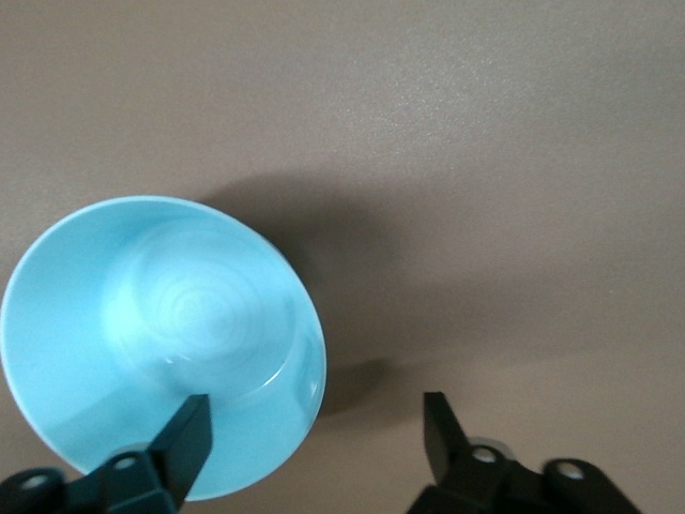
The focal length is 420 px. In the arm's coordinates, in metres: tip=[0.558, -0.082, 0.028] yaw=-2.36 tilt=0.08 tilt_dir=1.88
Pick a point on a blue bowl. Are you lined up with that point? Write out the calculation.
Blue bowl: pixel (148, 302)
Spot straight below the gripper: (317, 409)
Error right in the image ≈ -0.084 m
Error up in the image ≈ 0.033 m
Image right, in the arm's axes = (cos(yaw), sin(yaw)) = (cos(-2.36), sin(-2.36)) = (-0.710, -0.704)
Image up, in the arm's axes = (-sin(yaw), cos(yaw)) = (0.704, -0.710)
Move = error right × image right + error up × image up = -0.084 × (-0.710, -0.704) + 0.033 × (0.704, -0.710) = (0.083, 0.036) m
Target = tip + move = (0.558, -0.082) + (0.083, 0.036) = (0.641, -0.046) m
Distance to move = √(0.083² + 0.036²) = 0.090 m
Lined up (within 0.02 m)? 0.090 ≥ 0.02, so no
